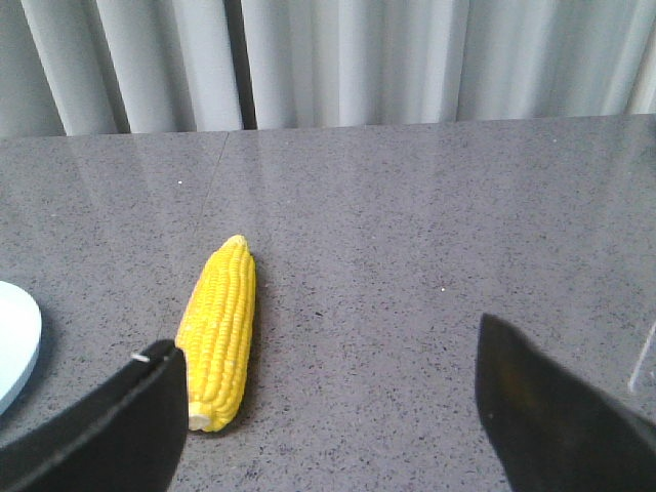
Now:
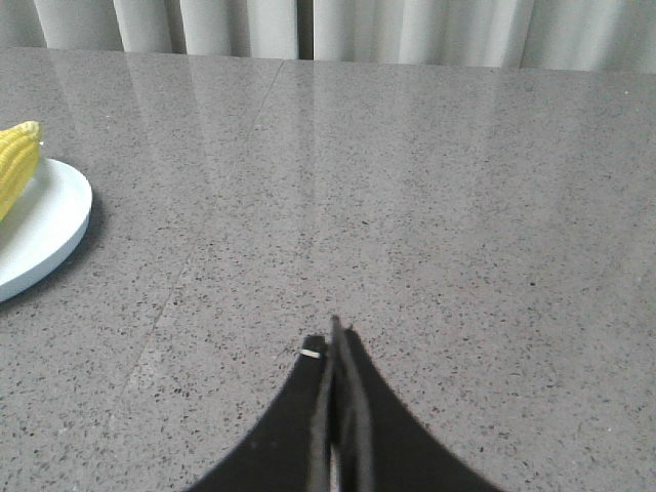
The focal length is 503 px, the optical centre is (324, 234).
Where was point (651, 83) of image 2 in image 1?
[577, 127]
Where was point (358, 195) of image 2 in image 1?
[310, 282]
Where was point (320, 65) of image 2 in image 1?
[264, 134]
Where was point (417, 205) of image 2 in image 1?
[367, 288]
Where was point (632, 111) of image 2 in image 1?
[561, 160]
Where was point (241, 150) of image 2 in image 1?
[191, 241]
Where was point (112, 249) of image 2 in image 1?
[66, 375]
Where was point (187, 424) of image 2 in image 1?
out of view
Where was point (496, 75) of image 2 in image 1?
[433, 132]
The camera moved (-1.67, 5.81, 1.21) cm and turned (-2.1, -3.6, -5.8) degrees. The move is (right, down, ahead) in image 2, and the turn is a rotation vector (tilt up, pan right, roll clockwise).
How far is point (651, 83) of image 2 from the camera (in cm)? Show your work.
Same point in image 1: (577, 127)
Lens distortion: small
With the camera's turn undone = (577, 127) rotated by (2.1, 3.6, 5.8) degrees = (631, 132)
Disparity in y = 132 - 83 = 49 px
Pixels from centre = 132 - 234 = -102 px
Depth = (focal length * move down - pixels from centre * move ahead) / disparity = (503 * 5.81 - (-102) * 1.21) / 49 = (2922.43 - (-123.42)) / 49 = 3045.85 / 49 = 62.2 cm
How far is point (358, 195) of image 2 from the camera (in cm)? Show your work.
Same point in image 1: (310, 282)
Lens distortion: small
With the camera's turn undone = (310, 282) rotated by (2.1, 3.6, 5.8) degrees = (338, 263)
Disparity in y = 263 - 195 = 68 px
Pixels from centre = 263 - 234 = 29 px
Depth = (focal length * move down - pixels from centre * move ahead) / disparity = (503 * 5.81 - 29 * 1.21) / 68 = (2922.43 - 35.09) / 68 = 2887.34 / 68 = 42.5 cm
